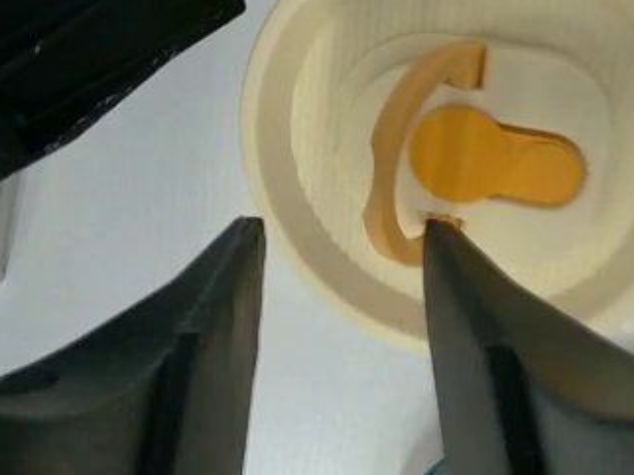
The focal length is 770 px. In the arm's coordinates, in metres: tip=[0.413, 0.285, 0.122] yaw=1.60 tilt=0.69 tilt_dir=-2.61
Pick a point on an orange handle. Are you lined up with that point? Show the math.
Orange handle: at (453, 64)
Where the gripper would land if it went straight down: (411, 168)
Offset right in the image: about 0.010 m
Offset up in the image: about 0.026 m
Image right, in the arm's axes = (cos(yaw), sin(yaw)) = (cos(1.60), sin(1.60)) = (-0.029, 1.000)
Image up, in the arm's axes = (-sin(yaw), cos(yaw)) = (-1.000, -0.029)
Move = offset right * image right + offset up * image up = 0.010 * (-0.029, 1.000) + 0.026 * (-1.000, -0.029) = (-0.026, 0.009) m
Goal = tip + move = (0.413, 0.285) + (-0.026, 0.009) = (0.387, 0.294) m
Distance to move = sqrt((-0.026)^2 + 0.009^2) = 0.028 m
Lined up (within 0.02 m)? 0.028 >= 0.02, so no
